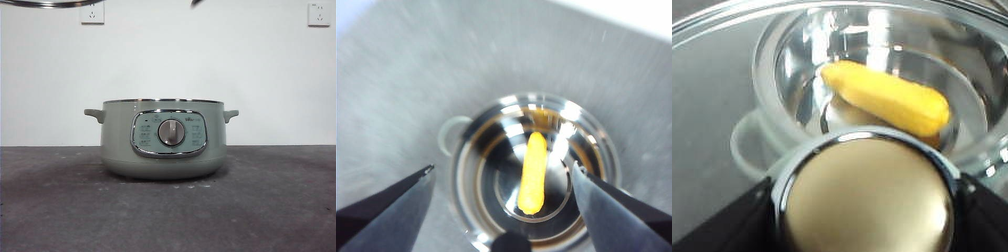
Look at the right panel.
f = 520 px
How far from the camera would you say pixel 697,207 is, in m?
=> 0.510m
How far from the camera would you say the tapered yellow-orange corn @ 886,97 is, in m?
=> 0.459m
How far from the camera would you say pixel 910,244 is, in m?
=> 0.104m
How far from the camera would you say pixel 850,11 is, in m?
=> 0.243m
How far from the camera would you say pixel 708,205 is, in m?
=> 0.511m
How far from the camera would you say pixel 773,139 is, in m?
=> 0.419m
